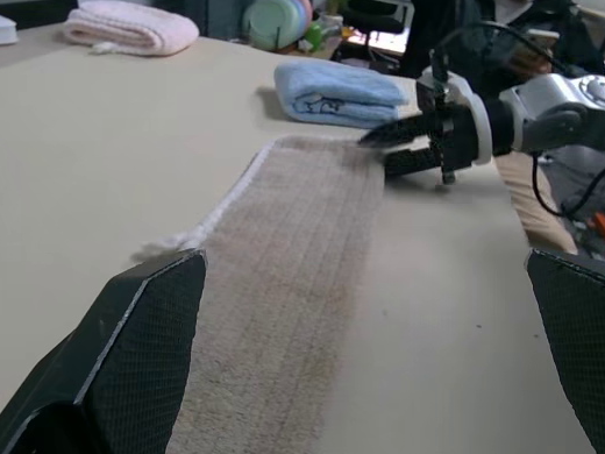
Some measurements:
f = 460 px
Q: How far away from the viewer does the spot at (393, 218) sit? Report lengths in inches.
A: 14.7 inches.
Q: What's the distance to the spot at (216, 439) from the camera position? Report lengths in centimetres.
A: 18.8 centimetres.
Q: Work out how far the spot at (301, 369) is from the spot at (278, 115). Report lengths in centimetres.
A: 37.5 centimetres.
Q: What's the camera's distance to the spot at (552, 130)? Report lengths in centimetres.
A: 37.6 centimetres.
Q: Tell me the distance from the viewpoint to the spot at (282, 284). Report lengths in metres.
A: 0.279 metres.
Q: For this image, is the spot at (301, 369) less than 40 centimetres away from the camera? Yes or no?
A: Yes.
